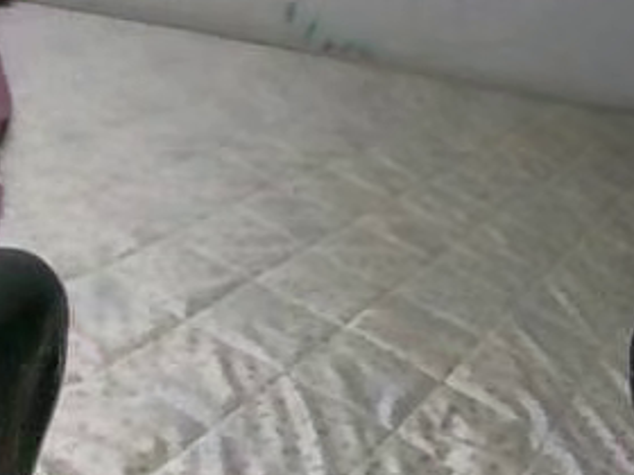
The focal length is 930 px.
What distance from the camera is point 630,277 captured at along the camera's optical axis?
3.403 ft

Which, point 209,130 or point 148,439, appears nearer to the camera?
point 148,439

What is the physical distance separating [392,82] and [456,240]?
0.475 m

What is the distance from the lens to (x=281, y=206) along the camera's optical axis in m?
0.940

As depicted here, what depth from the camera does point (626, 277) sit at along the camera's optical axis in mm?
1033

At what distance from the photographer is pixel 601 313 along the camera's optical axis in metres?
0.937

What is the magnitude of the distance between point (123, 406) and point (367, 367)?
21.0 centimetres

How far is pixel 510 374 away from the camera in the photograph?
0.790 metres

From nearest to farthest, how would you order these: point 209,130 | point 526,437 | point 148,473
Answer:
point 148,473
point 526,437
point 209,130

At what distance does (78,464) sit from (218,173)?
17.95 inches

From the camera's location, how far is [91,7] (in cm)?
131.0

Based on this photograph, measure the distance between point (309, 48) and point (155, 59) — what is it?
0.312 m

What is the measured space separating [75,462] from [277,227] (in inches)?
15.09

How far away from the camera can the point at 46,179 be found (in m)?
0.854

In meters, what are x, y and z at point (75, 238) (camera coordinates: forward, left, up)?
(0.785, 0.208, -0.001)

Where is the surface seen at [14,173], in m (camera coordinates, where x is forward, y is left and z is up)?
(0.850, 0.282, 0.060)

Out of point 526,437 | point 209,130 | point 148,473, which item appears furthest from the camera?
point 209,130

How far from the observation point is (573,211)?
3.808ft

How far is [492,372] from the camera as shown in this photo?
2.578 ft

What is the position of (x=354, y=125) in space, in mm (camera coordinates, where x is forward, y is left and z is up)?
(1198, -47, 145)

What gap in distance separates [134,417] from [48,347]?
536 mm

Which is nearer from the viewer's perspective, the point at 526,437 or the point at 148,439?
the point at 148,439
